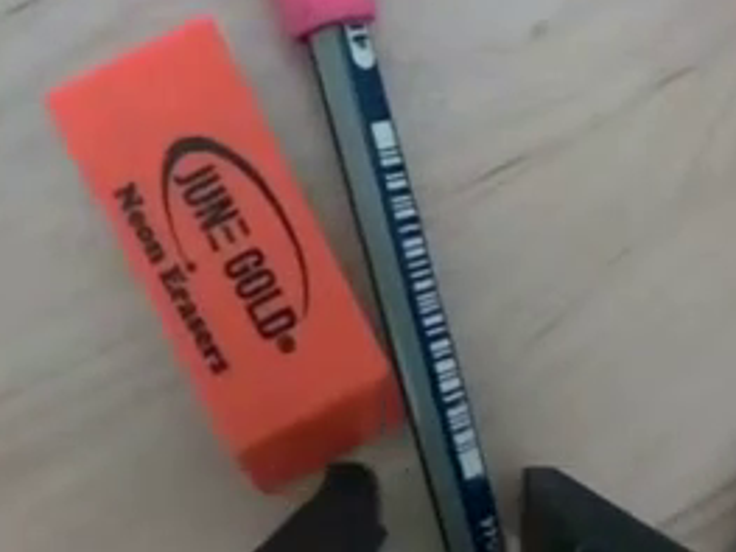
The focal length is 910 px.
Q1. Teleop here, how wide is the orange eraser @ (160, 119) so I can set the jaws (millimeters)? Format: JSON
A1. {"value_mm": 19}

